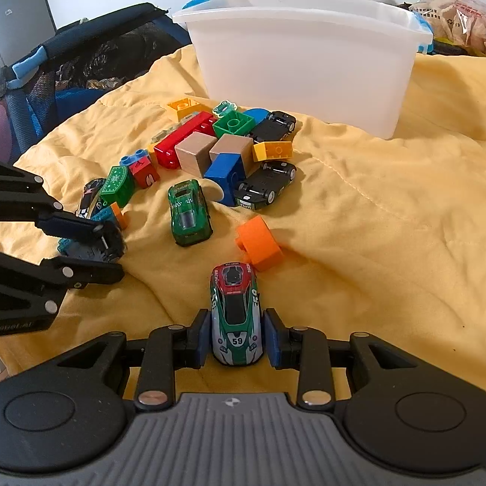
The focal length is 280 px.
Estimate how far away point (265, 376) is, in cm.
14.0
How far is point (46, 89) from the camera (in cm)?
40.3
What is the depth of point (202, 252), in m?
0.194
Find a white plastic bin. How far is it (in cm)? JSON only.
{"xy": [300, 60], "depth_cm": 22.2}
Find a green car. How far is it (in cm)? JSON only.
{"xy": [188, 211], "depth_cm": 19.8}
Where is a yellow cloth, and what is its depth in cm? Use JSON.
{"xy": [390, 224], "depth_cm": 18.7}
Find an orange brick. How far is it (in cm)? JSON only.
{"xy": [259, 243], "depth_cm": 17.6}
